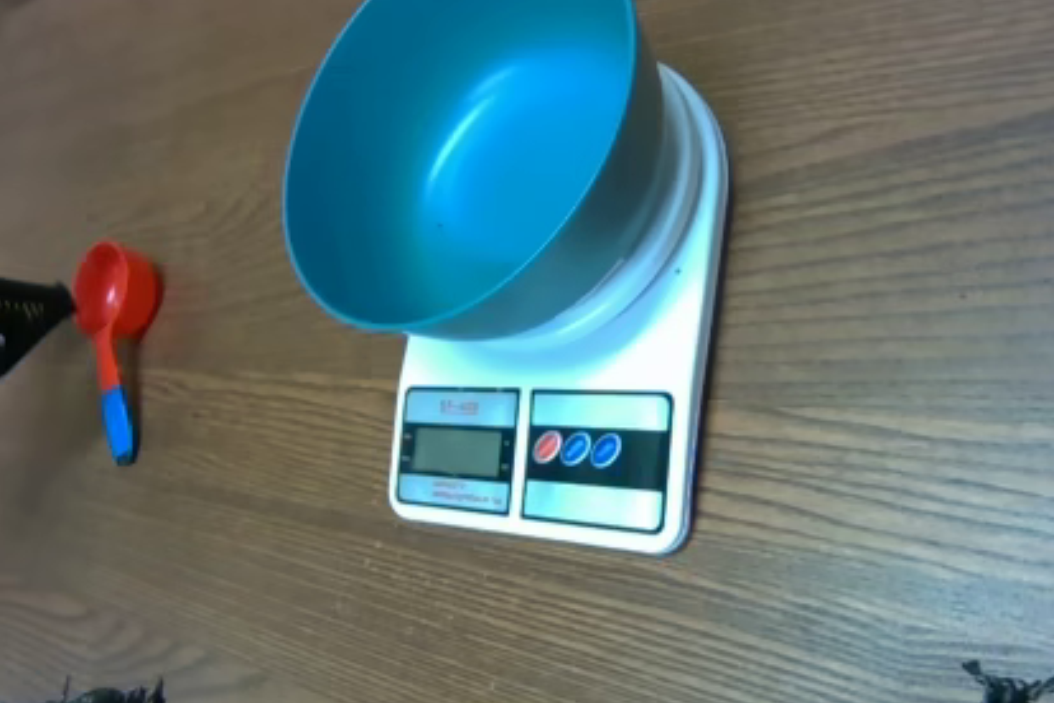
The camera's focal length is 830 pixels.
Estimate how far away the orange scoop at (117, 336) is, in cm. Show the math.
True span ≈ 14.9 cm
Endpoints: (117, 245), (117, 462)
Apparent span = 462 − 245 = 217 px
Distance = focal length × true span ÷ apparent span = 830 × 14.9 ÷ 217 = 57.0 cm
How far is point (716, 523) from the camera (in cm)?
32.3
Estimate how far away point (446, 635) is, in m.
0.38
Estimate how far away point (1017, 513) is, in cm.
27.0
